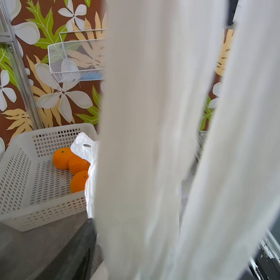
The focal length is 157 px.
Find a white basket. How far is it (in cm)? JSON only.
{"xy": [16, 194], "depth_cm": 42.3}
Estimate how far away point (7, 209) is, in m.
0.367
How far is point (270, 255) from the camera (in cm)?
35.1
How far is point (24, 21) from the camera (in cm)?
58.3
